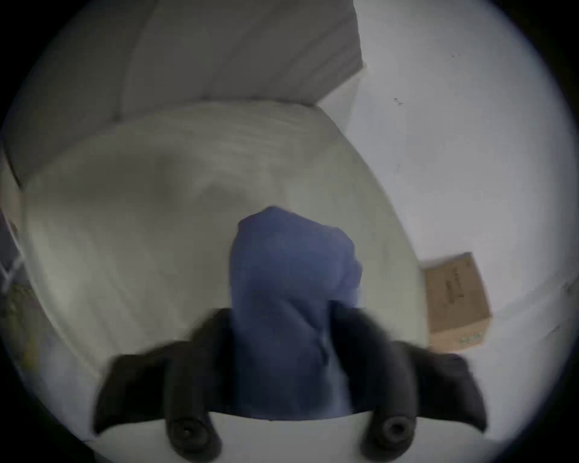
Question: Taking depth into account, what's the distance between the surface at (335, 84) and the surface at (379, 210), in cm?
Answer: It's about 63.1 centimetres.

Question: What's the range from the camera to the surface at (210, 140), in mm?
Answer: I'd estimate 199 millimetres.

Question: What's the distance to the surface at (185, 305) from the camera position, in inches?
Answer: That's 4.9 inches.

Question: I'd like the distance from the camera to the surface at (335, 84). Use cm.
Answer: Depth: 58.4 centimetres.

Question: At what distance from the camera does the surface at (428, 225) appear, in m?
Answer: It's roughly 0.963 metres from the lens.

